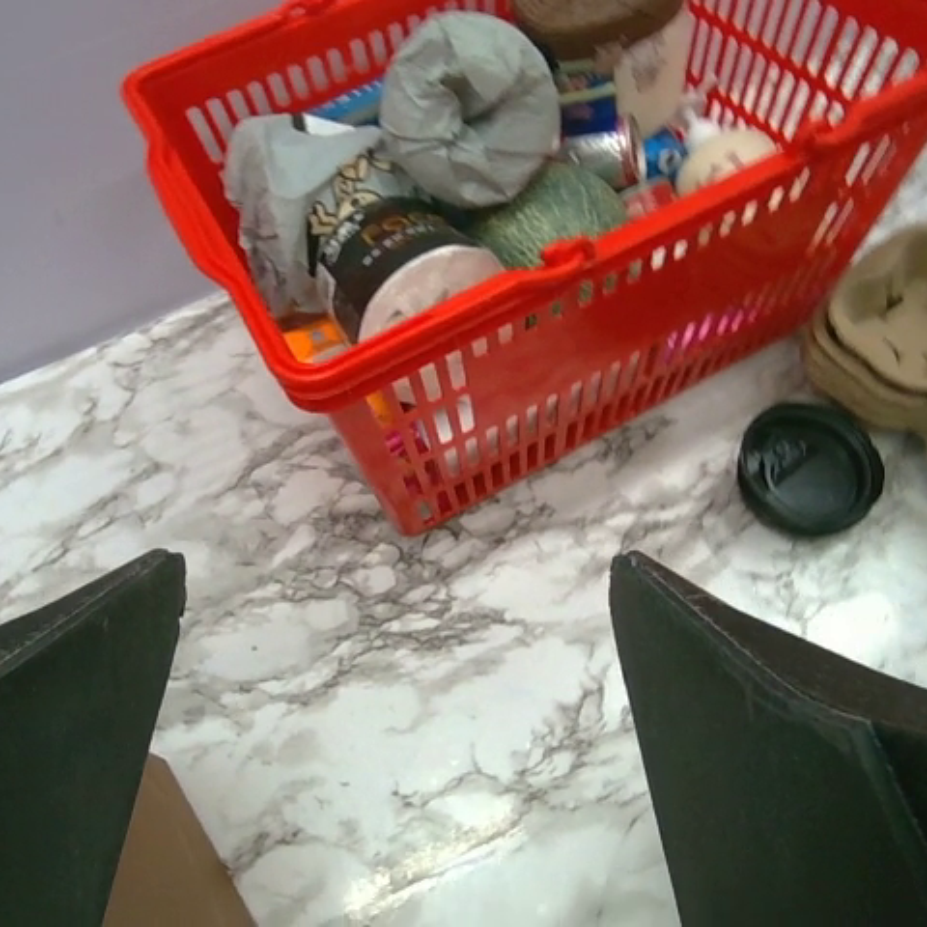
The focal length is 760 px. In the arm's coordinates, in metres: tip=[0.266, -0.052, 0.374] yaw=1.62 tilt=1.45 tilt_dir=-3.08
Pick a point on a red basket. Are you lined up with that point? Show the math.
Red basket: at (543, 358)
Where the gripper would land if it went straight down: (502, 833)
Gap right in the image ≈ 0.045 m
Gap up in the image ≈ 0.227 m
Image right, in the arm's axes = (cos(yaw), sin(yaw)) = (cos(1.62), sin(1.62)) = (-0.049, 0.999)
Image up, in the arm's axes = (-sin(yaw), cos(yaw)) = (-0.999, -0.049)
Move = gap right · image right + gap up · image up = 0.045 · (-0.049, 0.999) + 0.227 · (-0.999, -0.049) = (-0.229, 0.034) m
Target = tip + move = (0.266, -0.052) + (-0.229, 0.034) = (0.037, -0.018) m
Distance to move = √((-0.229)² + 0.034²) = 0.232 m
Lined up (within 0.02 m)? 0.232 ≥ 0.02, so no
